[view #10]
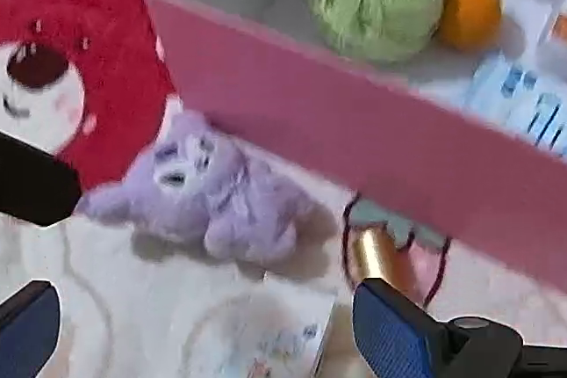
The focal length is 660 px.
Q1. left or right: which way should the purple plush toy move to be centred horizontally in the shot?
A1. right

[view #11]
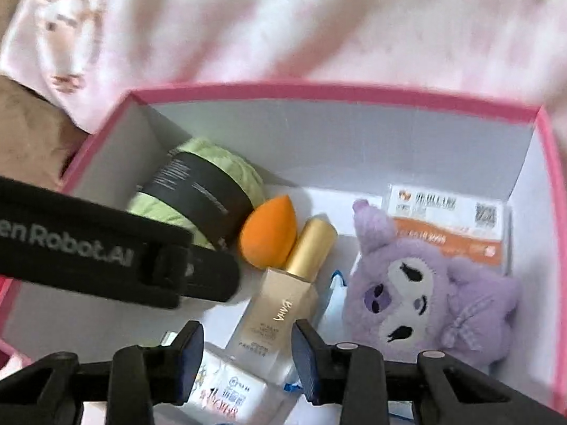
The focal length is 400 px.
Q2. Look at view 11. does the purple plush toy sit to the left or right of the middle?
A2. right

